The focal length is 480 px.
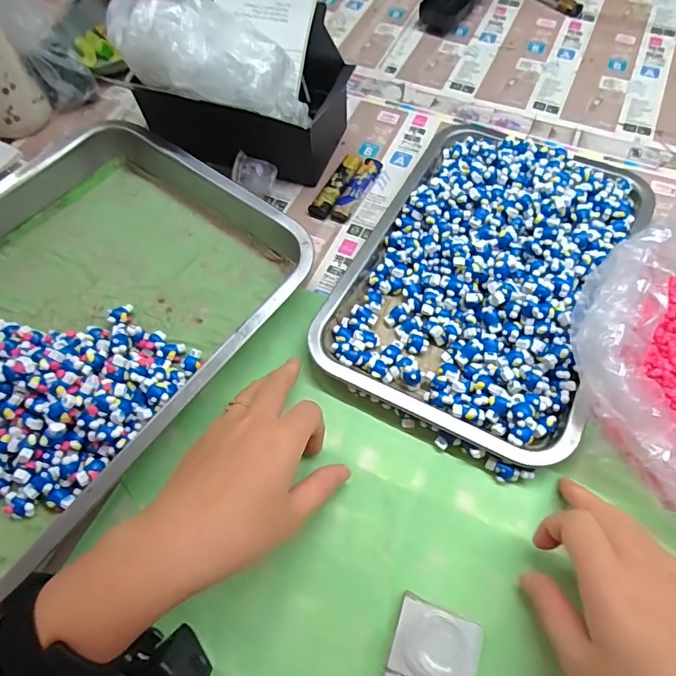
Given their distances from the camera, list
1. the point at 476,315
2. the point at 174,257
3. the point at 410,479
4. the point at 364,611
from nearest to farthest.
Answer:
1. the point at 364,611
2. the point at 410,479
3. the point at 476,315
4. the point at 174,257

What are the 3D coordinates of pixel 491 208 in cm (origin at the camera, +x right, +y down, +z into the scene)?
(13.2, -11.1, 40.5)

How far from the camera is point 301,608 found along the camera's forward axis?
294mm

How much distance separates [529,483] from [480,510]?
4.1cm

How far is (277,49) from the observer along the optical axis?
41.9cm

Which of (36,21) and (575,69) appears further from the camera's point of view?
(575,69)

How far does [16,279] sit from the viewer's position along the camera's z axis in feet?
1.415

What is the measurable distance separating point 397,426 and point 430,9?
53.7cm

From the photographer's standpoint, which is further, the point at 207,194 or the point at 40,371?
the point at 207,194

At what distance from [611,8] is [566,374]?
54.9 centimetres

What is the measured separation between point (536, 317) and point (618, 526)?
5.97 inches

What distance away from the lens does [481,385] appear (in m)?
0.340

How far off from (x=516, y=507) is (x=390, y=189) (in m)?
0.316

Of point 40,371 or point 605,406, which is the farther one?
point 40,371

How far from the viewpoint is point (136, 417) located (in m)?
0.352

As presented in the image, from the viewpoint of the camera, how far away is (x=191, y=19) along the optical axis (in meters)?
0.398

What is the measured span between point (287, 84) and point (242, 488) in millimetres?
370

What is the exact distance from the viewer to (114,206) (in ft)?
1.516

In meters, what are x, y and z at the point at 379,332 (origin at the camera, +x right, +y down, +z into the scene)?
(0.035, -0.004, 0.392)

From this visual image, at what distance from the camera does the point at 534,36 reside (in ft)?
1.917

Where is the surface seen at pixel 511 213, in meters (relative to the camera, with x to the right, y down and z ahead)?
(0.148, -0.105, 0.401)

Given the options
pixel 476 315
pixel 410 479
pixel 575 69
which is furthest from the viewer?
pixel 575 69

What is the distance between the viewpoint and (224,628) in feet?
0.942
